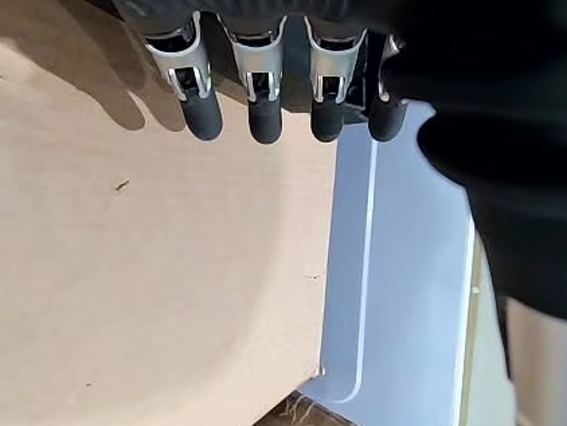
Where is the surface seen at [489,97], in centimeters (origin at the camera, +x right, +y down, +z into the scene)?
(2.5, -1.4, 5.1)

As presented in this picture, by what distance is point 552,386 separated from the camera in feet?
0.203

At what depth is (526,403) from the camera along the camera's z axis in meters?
0.066

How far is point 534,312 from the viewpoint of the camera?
0.060 meters

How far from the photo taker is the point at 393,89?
0.065 m

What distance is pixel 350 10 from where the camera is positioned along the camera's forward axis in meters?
0.065

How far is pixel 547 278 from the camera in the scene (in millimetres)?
56

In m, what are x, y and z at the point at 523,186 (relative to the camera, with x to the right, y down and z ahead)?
(0.030, -0.003, 0.052)

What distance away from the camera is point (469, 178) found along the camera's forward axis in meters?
0.059

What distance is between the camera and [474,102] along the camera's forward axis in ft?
0.173

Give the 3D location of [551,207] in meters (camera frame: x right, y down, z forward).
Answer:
(0.032, -0.001, 0.051)

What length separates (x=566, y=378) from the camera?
0.060 metres
